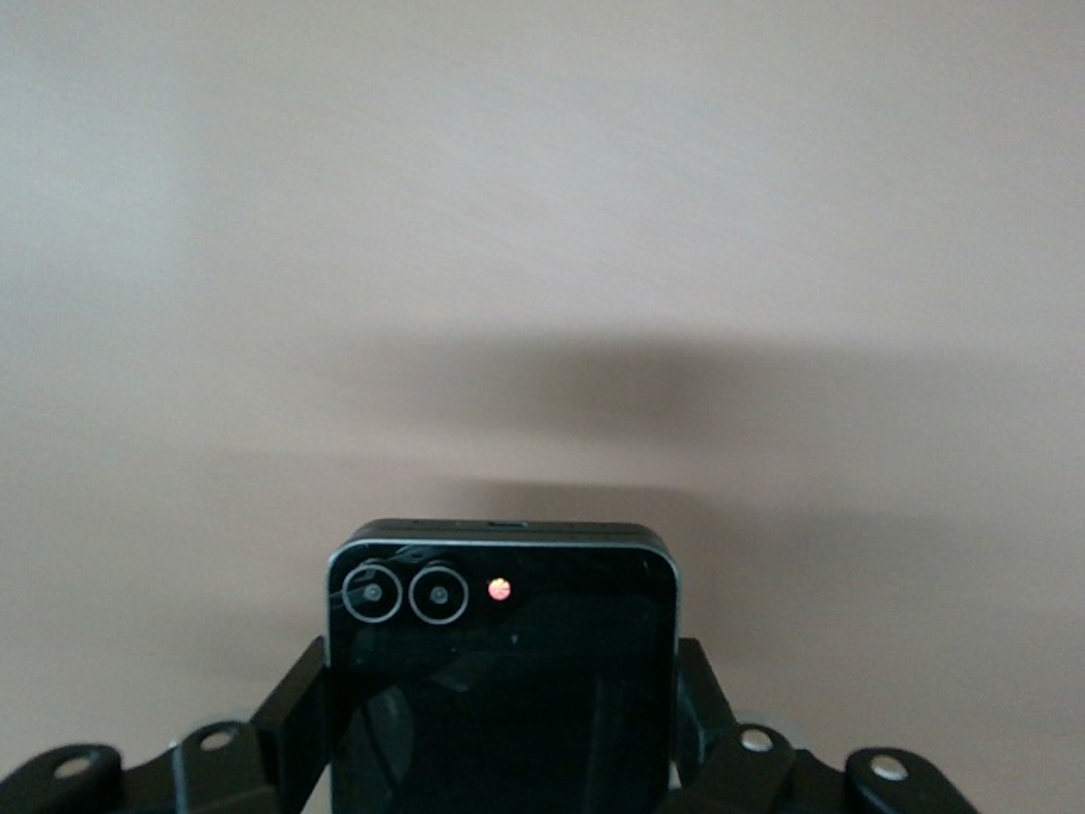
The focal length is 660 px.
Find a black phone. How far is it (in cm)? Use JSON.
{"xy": [502, 652], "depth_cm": 13.2}
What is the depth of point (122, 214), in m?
0.216
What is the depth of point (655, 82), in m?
0.189
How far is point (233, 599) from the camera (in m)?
0.241
